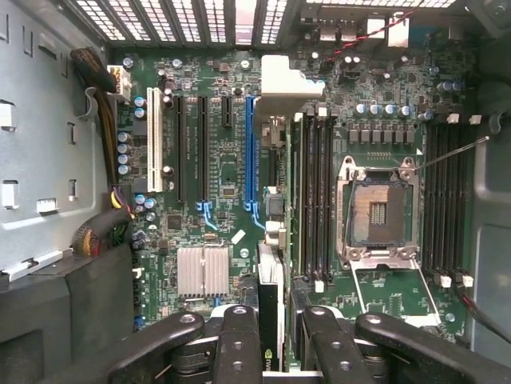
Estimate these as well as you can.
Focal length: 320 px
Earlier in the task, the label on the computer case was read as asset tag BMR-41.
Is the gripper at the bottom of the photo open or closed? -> Slightly open
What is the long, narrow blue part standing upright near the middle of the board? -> It is an expansion card slot.
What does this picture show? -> It shows the inside of a computer case with a green circuit board, seen from above a black robotic gripper.
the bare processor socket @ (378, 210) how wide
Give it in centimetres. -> About 4.8 cm.
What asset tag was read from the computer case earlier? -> BMR-41
